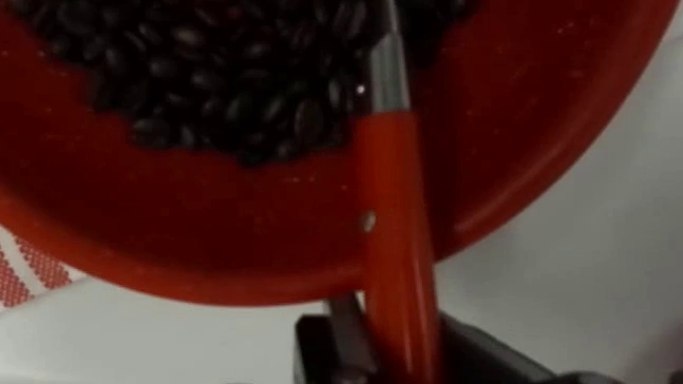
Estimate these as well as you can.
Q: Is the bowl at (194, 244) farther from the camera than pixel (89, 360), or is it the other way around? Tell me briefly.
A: Pixel (89, 360), by depth.
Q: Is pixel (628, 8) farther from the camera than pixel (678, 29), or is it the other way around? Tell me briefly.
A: Pixel (678, 29), by depth.
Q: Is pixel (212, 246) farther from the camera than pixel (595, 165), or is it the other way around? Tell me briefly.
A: Pixel (595, 165), by depth.
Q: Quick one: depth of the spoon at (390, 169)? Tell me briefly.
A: About 157 mm.
